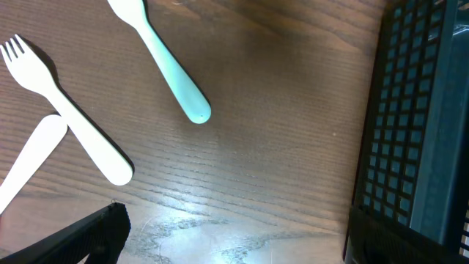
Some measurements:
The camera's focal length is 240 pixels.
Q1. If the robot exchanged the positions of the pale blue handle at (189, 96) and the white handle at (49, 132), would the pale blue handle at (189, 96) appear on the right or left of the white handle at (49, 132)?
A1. left

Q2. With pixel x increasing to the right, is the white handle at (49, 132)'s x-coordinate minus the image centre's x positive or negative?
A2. negative

